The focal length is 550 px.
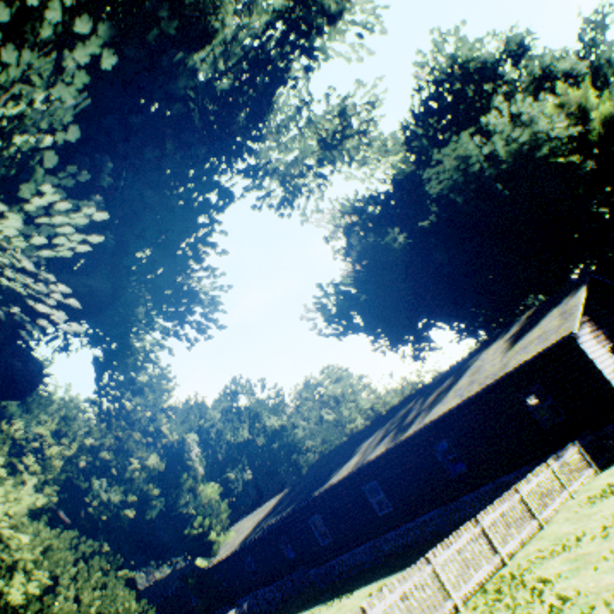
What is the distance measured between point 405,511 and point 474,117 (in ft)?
99.4

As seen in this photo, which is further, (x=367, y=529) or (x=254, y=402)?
(x=254, y=402)

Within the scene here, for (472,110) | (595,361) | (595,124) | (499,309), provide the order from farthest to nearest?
(472,110) → (499,309) → (595,124) → (595,361)

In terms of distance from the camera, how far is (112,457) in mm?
40444

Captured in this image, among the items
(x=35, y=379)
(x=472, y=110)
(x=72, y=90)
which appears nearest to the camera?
(x=72, y=90)

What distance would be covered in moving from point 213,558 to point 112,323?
24.1 metres

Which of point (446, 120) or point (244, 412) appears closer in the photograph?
point (446, 120)

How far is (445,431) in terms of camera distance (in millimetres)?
25915

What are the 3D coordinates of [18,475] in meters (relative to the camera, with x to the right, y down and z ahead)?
(-6.02, 3.51, 10.66)

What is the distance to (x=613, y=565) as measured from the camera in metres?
10.5

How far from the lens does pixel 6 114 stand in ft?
34.7

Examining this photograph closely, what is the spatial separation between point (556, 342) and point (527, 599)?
1215 cm

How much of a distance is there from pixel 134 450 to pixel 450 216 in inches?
1270

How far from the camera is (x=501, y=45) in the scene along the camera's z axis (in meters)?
42.5

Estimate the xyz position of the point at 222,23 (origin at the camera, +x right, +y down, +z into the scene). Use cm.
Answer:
(-402, -1295, 2505)

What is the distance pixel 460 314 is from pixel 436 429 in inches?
516

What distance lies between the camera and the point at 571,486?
18662mm

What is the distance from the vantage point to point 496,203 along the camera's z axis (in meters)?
36.6

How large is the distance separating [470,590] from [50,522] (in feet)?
140

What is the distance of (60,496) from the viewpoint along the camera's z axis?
150 feet

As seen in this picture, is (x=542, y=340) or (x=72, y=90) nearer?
(x=72, y=90)

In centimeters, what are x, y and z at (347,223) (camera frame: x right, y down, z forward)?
(298, -674, 4557)

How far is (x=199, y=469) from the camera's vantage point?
1962 inches
